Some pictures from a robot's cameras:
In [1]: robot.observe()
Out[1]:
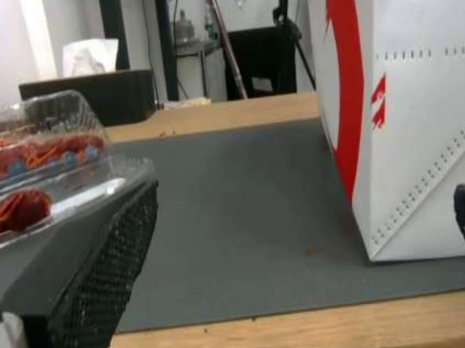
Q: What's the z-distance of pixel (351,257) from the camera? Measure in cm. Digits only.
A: 23.1
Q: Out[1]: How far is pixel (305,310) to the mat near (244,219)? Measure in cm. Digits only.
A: 11.6
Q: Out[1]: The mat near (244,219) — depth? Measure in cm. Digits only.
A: 30.4
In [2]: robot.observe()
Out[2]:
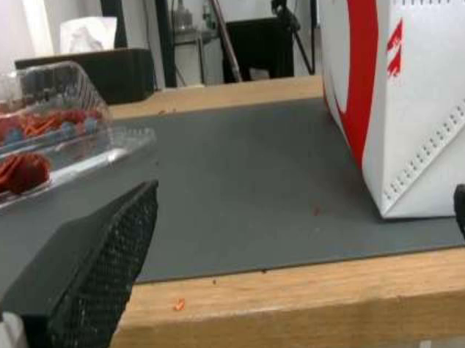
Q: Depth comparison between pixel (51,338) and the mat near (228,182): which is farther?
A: mat near (228,182)
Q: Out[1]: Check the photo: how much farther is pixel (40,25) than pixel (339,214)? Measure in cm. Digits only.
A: 52.7
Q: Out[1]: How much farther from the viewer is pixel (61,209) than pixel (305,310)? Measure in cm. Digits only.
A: 17.7
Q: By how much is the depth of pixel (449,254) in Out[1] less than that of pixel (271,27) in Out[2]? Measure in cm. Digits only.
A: 227.5
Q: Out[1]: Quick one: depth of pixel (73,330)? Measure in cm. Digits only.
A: 7.8
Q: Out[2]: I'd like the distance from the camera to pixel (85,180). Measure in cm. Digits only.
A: 36.9
